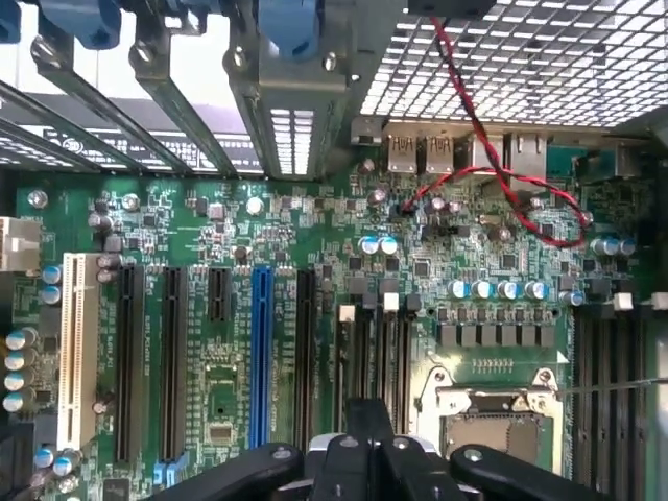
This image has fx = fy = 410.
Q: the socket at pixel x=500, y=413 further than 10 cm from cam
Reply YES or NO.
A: YES.
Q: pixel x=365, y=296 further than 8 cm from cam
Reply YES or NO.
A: YES.
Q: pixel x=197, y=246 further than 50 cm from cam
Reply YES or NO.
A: NO.
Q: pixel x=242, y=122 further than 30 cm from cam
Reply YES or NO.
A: NO.
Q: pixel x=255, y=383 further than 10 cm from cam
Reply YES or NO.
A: YES.
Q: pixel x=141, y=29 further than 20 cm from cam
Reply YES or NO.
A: NO.
